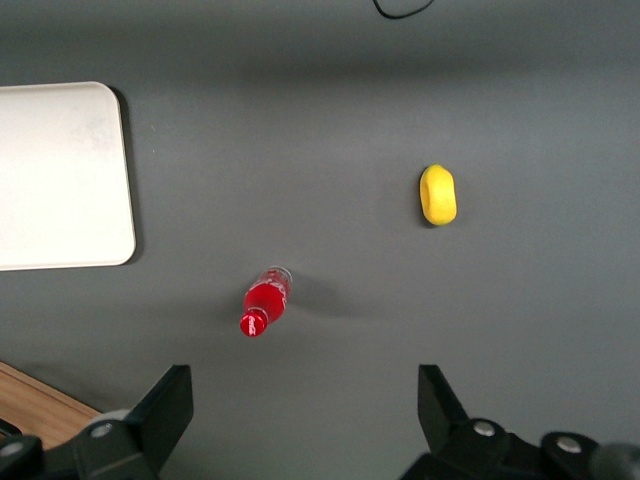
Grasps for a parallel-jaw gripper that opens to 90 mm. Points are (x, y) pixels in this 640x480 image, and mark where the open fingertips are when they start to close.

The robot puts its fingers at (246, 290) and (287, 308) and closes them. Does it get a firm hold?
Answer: No

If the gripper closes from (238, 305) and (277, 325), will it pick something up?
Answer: Yes

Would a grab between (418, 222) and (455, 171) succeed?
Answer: Yes

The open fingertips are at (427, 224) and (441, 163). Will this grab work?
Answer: Yes

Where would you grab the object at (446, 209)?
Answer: [[414, 197], [456, 192]]

